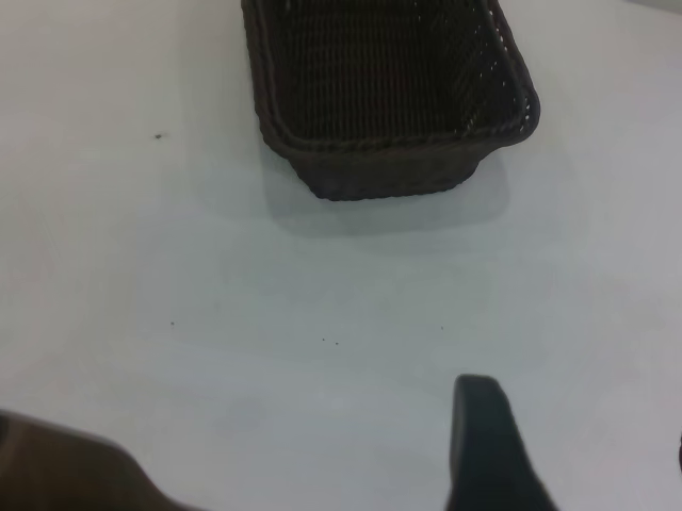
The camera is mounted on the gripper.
depth difference (the basket at pixel (384, 97) farther than point (279, 452)) (cm) = 15.6
depth difference (point (558, 66) farther than point (359, 376)) (cm) = 17.7
depth difference (point (204, 73) farther than point (97, 279)) (cm) = 11.2
point (578, 34) distance from lens (cm) = 65.4
sensor-to-point (562, 62) distance (cm) = 63.1
